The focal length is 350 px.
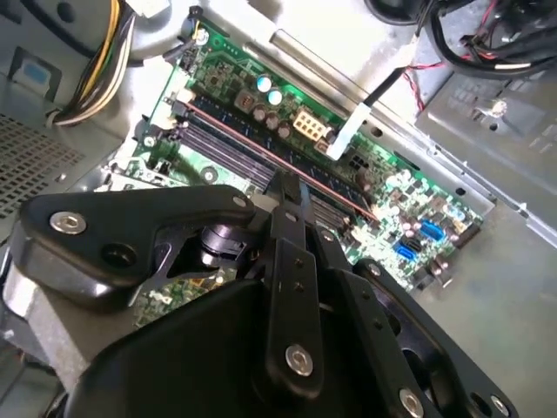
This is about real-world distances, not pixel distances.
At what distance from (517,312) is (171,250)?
0.220 metres

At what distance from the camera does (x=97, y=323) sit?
64 mm

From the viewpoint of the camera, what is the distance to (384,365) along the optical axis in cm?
7.0

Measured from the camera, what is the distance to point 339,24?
0.684 ft

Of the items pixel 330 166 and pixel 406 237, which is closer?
pixel 330 166

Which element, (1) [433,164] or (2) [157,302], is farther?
(2) [157,302]

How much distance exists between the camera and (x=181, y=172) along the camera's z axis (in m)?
0.235

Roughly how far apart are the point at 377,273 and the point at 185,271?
0.204 feet

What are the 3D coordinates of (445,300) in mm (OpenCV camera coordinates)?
(128, 71, 262)

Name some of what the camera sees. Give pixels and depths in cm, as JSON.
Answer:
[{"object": "motherboard", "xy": [392, 187], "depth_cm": 24.5}]

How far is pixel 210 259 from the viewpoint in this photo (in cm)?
10.7

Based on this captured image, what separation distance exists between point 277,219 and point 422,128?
15.1cm

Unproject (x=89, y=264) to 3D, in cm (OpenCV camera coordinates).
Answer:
(-3.5, 1.0, 6.3)

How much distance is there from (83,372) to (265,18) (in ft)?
0.647

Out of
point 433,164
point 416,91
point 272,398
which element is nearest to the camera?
point 272,398

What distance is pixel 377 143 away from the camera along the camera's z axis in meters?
0.230

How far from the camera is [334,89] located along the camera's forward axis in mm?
222

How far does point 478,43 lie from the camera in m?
0.159
